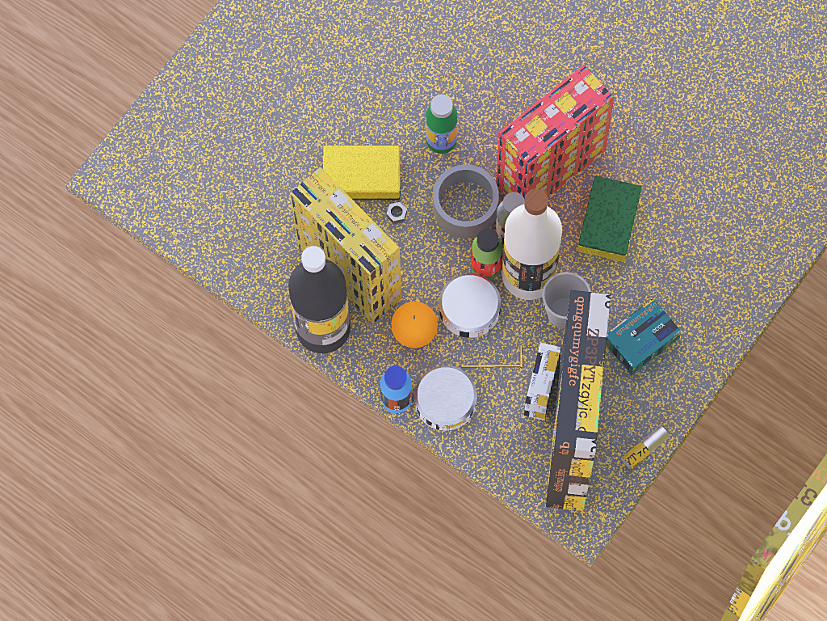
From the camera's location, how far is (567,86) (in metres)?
3.686

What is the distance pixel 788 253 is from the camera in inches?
150.65

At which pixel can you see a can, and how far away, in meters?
(445, 398), 3.732 meters

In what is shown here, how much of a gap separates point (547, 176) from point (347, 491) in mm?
933

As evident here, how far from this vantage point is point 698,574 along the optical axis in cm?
446.1

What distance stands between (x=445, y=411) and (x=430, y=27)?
1.907ft

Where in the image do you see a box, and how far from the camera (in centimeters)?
[542,381], 370.0 centimeters

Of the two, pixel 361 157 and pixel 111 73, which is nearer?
pixel 361 157

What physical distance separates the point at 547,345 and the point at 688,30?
540mm

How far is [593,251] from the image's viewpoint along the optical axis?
3.814m

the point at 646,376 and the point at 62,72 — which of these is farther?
the point at 62,72

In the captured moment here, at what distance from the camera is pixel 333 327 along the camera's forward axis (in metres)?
3.691

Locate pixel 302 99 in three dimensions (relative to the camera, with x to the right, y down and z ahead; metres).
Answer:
(-0.158, -0.299, 3.904)

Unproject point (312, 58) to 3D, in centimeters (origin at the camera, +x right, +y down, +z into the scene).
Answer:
(-14.4, -35.9, 392.3)

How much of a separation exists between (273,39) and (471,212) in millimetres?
386

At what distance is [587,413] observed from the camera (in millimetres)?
3434

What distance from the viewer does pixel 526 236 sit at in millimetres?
3606

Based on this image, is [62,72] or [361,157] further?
[62,72]

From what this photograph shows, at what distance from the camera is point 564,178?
3.836 meters
